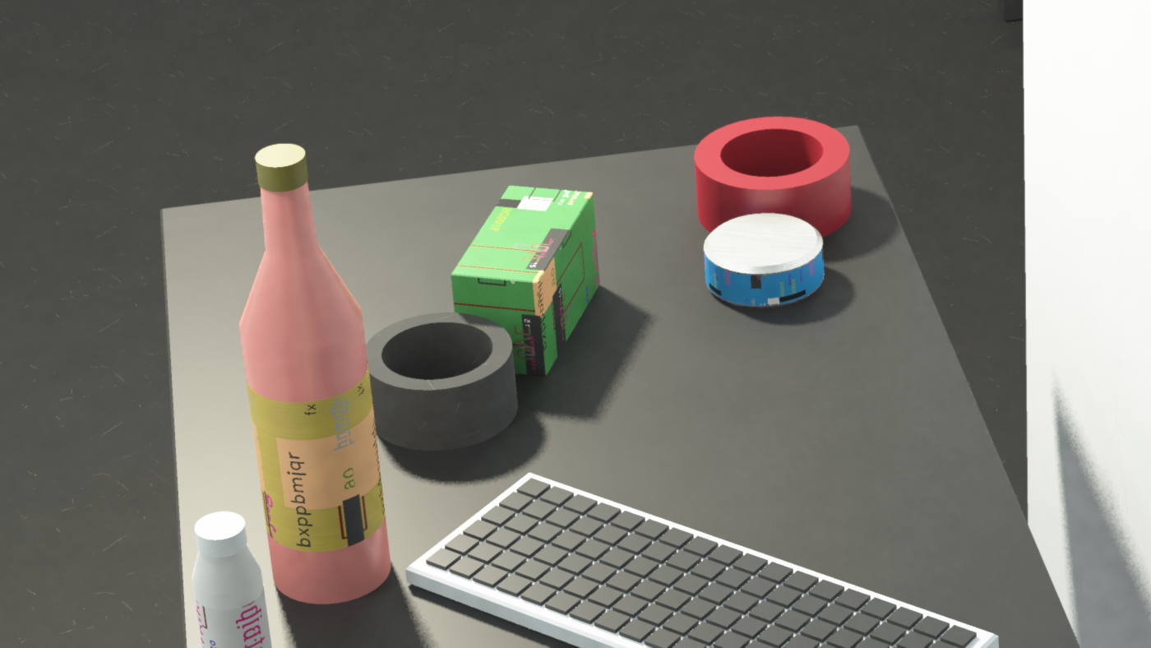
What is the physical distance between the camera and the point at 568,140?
4.174 meters

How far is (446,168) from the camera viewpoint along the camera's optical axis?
162.76 inches

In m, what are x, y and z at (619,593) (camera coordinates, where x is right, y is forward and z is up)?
(0.027, 2.275, -0.167)

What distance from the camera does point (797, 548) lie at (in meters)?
2.333

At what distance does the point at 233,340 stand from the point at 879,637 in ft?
1.998

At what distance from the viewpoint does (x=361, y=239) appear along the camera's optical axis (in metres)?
2.727

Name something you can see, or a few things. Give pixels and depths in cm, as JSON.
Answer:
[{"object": "box", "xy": [532, 271], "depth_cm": 251.2}]

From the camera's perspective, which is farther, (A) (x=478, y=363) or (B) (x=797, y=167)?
(B) (x=797, y=167)

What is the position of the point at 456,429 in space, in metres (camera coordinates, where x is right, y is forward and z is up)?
(-0.080, 2.458, -0.071)

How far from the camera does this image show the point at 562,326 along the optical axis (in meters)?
2.565

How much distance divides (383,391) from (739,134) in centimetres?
41.2

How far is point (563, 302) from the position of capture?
2561mm

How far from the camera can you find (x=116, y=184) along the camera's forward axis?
4.157 metres

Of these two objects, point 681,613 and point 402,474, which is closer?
point 681,613

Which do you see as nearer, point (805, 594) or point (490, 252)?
point (805, 594)

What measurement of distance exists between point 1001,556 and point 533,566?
295 mm

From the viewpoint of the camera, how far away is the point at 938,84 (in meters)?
4.230

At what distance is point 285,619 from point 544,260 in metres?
0.356
